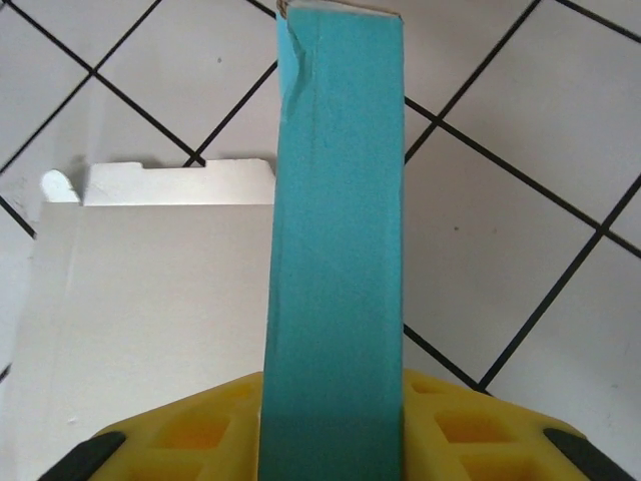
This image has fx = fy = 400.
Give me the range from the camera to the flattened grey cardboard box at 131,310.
8.7 inches

